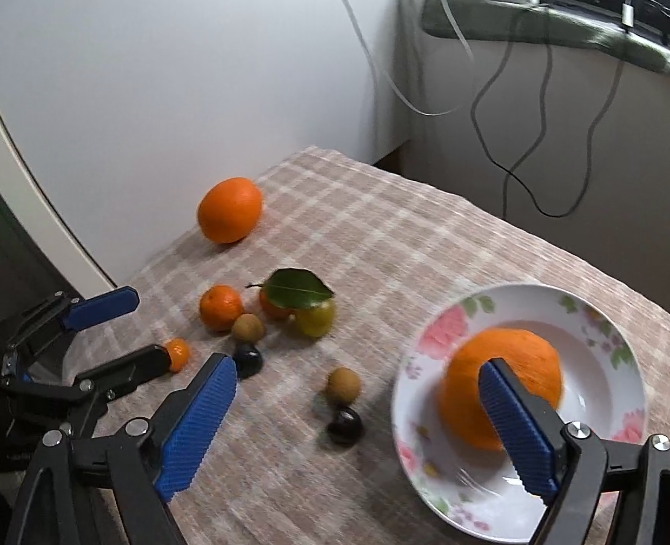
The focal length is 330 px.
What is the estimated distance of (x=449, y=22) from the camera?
15.94 inches

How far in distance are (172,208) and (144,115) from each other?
129 mm

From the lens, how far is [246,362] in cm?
24.2

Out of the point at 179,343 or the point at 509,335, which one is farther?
the point at 179,343

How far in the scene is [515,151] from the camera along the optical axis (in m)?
0.482

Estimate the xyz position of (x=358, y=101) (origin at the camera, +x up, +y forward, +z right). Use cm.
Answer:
(29.6, 52.4, 3.7)

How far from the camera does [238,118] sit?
1.292ft

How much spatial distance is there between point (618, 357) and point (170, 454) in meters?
0.257

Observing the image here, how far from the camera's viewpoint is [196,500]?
0.605 feet

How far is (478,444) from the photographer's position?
0.155 metres

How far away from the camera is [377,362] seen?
23.9 cm

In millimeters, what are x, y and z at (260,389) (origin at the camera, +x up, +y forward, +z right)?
(-89, 239, -57)

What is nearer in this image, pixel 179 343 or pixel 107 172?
pixel 179 343

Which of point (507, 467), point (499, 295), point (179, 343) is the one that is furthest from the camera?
point (179, 343)

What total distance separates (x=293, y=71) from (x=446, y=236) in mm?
320

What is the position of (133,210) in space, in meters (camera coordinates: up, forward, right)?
(0.074, 0.350, -0.248)

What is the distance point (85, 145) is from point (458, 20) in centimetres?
55.7

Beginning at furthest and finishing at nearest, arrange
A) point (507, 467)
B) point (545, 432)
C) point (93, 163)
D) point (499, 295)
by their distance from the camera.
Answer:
point (93, 163) → point (499, 295) → point (507, 467) → point (545, 432)

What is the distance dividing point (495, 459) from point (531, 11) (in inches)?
21.62

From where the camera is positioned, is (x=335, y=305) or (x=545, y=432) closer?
(x=545, y=432)

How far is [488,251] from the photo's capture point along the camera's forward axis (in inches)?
11.21

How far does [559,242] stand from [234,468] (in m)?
0.638

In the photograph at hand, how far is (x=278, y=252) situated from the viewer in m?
0.334
